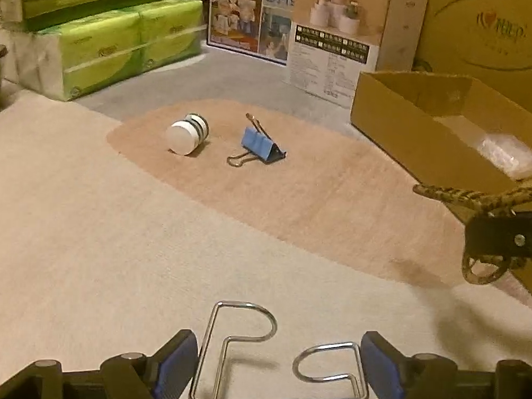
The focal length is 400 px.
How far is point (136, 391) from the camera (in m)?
0.079
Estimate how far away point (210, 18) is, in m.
0.609
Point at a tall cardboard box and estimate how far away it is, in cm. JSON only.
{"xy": [509, 19], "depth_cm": 40.2}
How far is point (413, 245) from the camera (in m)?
0.299
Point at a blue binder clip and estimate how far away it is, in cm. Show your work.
Pixel: (259, 146)
Endpoints: (241, 140), (283, 158)
Apparent size = sqrt((283 - 241)^2 + (158 - 140)^2) = 46 px
Actual size ≈ 4.5 cm
Depth = focal length * actual size / apparent size = 400 * 4.5 / 46 = 39.1 cm
